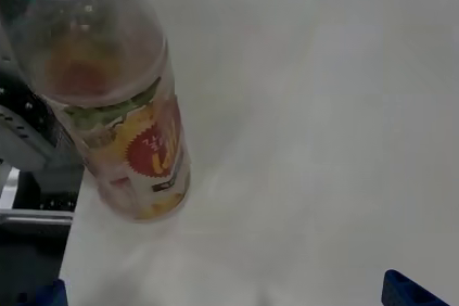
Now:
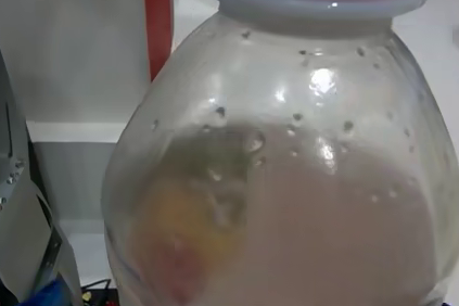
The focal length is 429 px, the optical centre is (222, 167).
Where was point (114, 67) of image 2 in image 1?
out of view
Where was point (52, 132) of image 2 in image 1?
out of view
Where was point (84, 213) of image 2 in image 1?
hidden
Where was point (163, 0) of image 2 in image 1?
out of view
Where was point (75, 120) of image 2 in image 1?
out of view
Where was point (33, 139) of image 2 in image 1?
out of view
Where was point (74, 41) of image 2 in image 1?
out of view
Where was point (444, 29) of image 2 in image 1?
out of view
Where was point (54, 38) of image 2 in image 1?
out of view
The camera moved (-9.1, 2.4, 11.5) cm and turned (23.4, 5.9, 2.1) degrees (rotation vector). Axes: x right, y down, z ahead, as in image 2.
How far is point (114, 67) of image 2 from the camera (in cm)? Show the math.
Same point in image 1: out of view, so can't triangulate
Depth by eye: about 117.2 cm
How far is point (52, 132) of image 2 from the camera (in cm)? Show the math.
Same point in image 1: out of view, so can't triangulate
Depth by eye: about 120.1 cm
